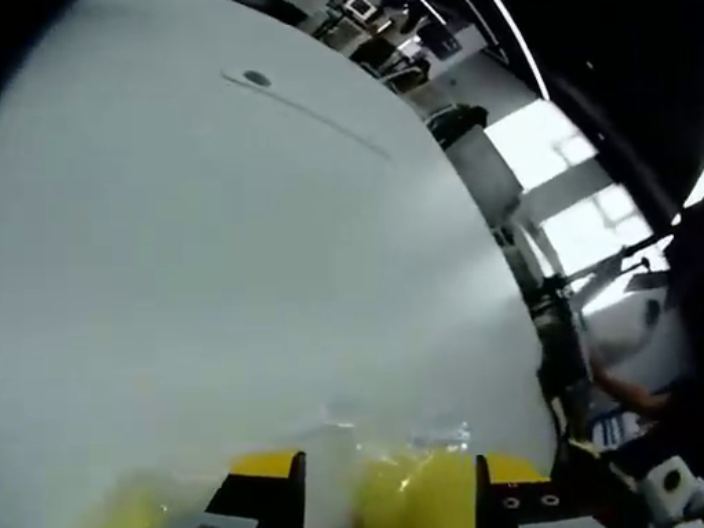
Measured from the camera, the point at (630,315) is 259.0 cm away.
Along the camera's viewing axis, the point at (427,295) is 29.2 cm out.
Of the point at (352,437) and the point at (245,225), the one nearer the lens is the point at (352,437).
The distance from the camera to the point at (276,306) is 16.4 cm.
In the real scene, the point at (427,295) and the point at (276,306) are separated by 17.7 cm, point to point.
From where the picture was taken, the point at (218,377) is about 11.9 cm away.
